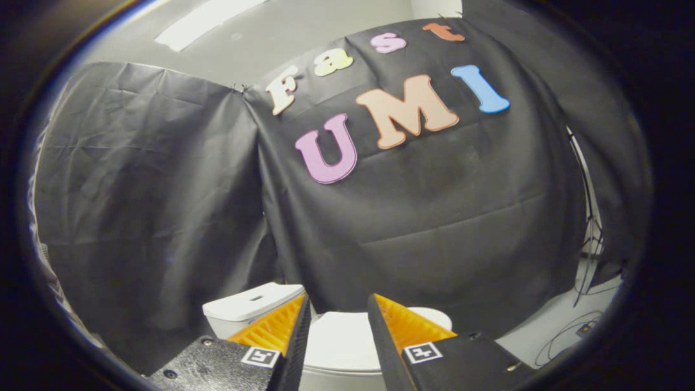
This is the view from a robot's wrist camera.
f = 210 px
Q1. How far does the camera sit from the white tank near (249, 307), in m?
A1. Its depth is about 0.449 meters.

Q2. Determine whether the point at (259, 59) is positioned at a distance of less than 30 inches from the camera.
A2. No.

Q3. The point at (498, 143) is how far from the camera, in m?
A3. Depth: 0.603 meters.

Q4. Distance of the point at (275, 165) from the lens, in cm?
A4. Roughly 102.1 centimeters from the viewpoint.

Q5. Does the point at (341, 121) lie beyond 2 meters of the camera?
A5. No.

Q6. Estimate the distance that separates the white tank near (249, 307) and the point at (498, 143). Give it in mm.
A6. About 1049 millimeters.

